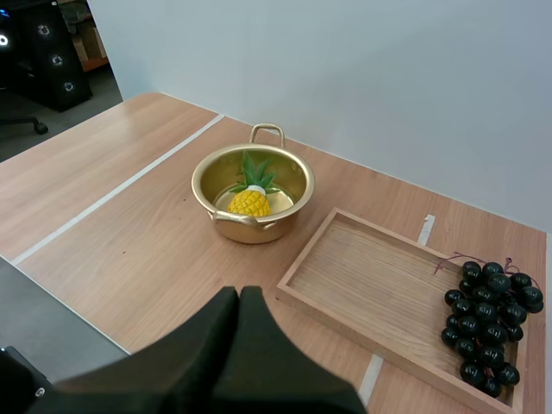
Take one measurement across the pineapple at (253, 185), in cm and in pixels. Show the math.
Real size ≈ 5.8 cm
Endpoints: (238, 182), (273, 189)
Size in pixels = √((273 - 238)² + (189 - 182)²) = 36 px
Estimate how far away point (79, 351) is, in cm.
103.2
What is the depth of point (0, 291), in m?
1.166
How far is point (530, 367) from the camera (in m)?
0.358
